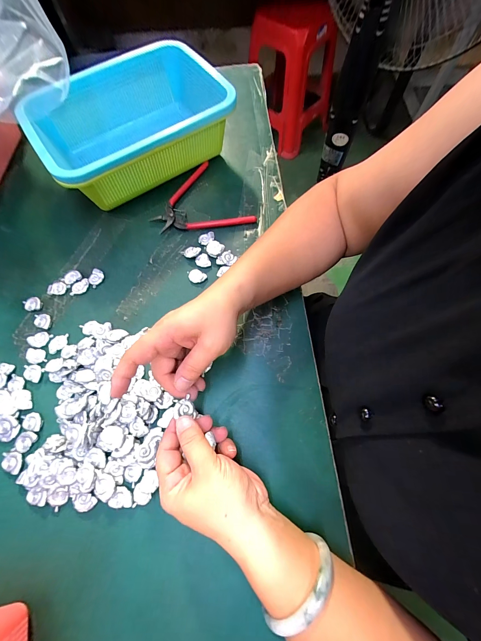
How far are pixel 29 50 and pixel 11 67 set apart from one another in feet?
0.120

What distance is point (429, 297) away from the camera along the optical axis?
0.170 m

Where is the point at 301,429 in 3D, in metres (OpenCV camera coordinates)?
(0.066, 0.117, 0.270)

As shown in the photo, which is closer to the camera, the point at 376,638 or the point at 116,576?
the point at 376,638

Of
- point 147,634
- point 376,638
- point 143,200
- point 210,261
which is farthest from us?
point 143,200

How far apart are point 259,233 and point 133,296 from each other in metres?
0.195

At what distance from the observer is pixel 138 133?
47.4 cm

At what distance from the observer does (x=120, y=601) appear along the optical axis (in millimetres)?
220

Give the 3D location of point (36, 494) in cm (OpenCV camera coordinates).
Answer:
(-20.6, 17.7, 25.4)

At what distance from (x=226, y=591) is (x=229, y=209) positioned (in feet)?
1.479

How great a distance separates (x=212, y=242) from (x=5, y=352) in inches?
11.70

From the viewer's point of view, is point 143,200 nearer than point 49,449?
No

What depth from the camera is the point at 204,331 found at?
23.0 centimetres

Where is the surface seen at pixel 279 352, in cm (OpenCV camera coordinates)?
(4.7, 3.9, 30.8)

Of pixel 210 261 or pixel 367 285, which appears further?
pixel 210 261

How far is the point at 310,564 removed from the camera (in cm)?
17.9

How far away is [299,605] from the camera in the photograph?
162 millimetres

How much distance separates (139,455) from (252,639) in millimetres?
183

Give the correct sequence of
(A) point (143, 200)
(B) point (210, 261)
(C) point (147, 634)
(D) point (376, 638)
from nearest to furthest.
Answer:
(D) point (376, 638), (C) point (147, 634), (B) point (210, 261), (A) point (143, 200)

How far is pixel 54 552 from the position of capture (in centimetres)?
23.7

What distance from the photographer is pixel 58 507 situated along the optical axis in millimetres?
251

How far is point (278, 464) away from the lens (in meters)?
0.258

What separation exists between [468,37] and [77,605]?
3.030ft
